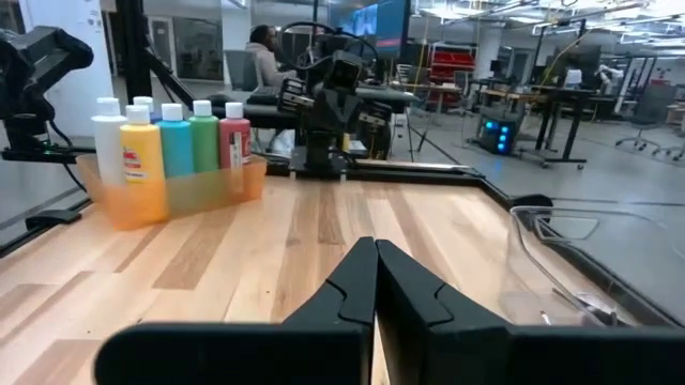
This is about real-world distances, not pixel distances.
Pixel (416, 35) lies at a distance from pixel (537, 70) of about one hundred sixty-eight centimetres.
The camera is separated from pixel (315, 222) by fifty-five centimetres.
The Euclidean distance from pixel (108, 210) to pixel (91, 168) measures twelve centimetres.
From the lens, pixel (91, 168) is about fifty-five centimetres away.
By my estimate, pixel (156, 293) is thirty-six centimetres from the camera.
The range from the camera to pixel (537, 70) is four hundred sixty-one centimetres.
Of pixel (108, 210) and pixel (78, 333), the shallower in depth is pixel (78, 333).
